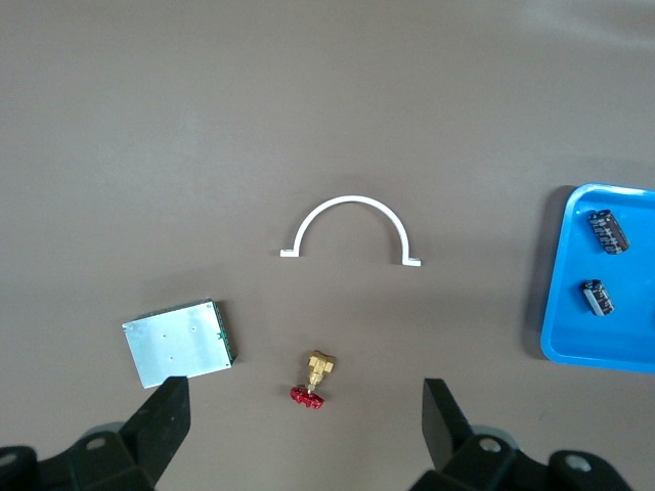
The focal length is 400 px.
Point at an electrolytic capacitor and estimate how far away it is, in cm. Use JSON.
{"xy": [604, 222], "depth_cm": 54.4}
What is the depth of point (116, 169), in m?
0.552
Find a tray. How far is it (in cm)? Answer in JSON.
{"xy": [617, 342], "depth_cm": 60.8}
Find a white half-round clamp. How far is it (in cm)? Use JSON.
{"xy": [288, 253], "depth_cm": 54.9}
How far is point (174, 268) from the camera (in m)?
0.572
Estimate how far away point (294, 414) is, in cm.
60.4
